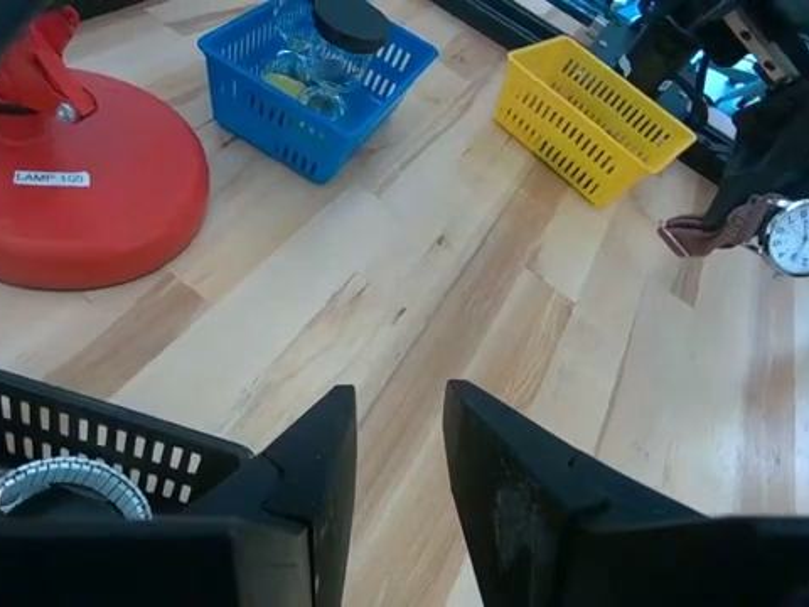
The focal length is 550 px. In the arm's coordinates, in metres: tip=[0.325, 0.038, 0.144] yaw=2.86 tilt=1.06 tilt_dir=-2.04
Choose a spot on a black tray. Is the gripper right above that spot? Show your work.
Black tray: pixel (0, 456)
Where the gripper would land: (264, 580)
Gap right in the image ≈ -0.109 m
Gap up in the image ≈ 0.035 m
Image right, in the arm's axes = (cos(yaw), sin(yaw)) = (cos(2.86), sin(2.86)) = (-0.961, 0.278)
Image up, in the arm's axes = (-sin(yaw), cos(yaw)) = (-0.278, -0.961)
Move = gap right × image right + gap up × image up = -0.109 × (-0.961, 0.278) + 0.035 × (-0.278, -0.961) = (0.095, -0.064) m
Goal = tip + move = (0.325, 0.038) + (0.095, -0.064) = (0.420, -0.026) m
Length of the move = √(0.095² + (-0.064)²) = 0.115 m
Lined up (within 0.02 m)? 0.115 ≥ 0.02, so no
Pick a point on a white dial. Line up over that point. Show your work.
White dial: pixel (806, 238)
Where the gripper would land: (264, 580)
Gap right in the image ≈ 0.238 m
Gap up in the image ≈ 0.146 m
Image right, in the arm's axes = (cos(yaw), sin(yaw)) = (cos(2.86), sin(2.86)) = (-0.961, 0.278)
Image up, in the arm's axes = (-sin(yaw), cos(yaw)) = (-0.278, -0.961)
Move = gap right × image right + gap up × image up = 0.238 × (-0.961, 0.278) + 0.146 × (-0.278, -0.961) = (-0.269, -0.074) m
Goal = tip + move = (0.325, 0.038) + (-0.269, -0.074) = (0.056, -0.036) m
Length of the move = √((-0.269)² + (-0.074)²) = 0.279 m
Lined up to begin with (within 0.02 m)? 0.279 ≥ 0.02, so no
